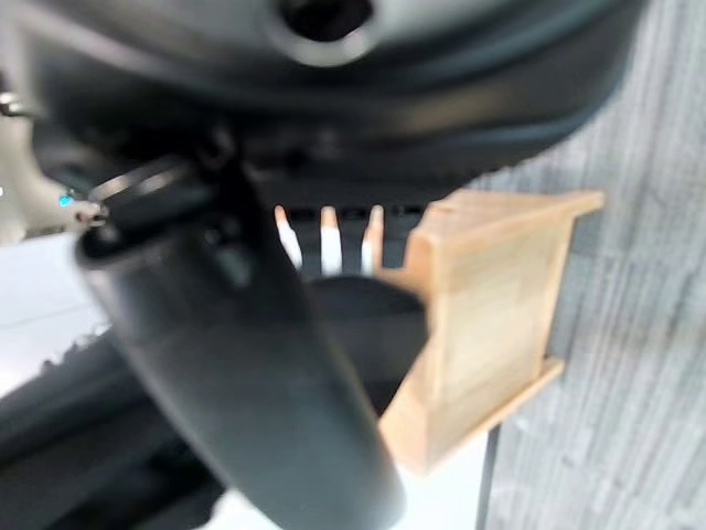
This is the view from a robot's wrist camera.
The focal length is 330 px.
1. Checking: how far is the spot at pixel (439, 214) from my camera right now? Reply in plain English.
The camera is 448 millimeters from the spot at pixel (439, 214).
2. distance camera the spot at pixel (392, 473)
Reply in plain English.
Around 96 millimeters.
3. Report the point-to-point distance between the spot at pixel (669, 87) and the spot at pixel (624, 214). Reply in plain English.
My estimate is 168 millimeters.
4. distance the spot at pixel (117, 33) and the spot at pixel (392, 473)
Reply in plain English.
roughly 109 millimeters
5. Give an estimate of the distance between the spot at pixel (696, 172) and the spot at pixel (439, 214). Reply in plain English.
My estimate is 328 millimeters.
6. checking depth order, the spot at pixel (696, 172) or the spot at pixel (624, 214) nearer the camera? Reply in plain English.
That's the spot at pixel (696, 172).
